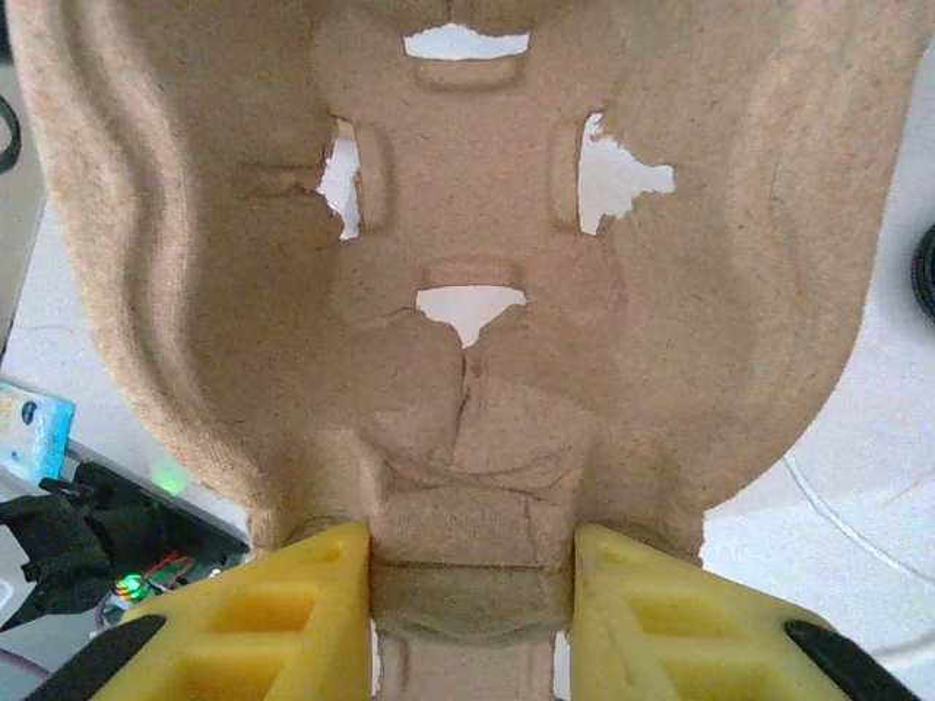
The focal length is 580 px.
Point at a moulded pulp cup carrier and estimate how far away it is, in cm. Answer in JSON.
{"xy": [468, 219], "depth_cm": 11.8}
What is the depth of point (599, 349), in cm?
10.2
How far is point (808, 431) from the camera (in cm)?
37.8
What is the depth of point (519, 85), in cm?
10.9
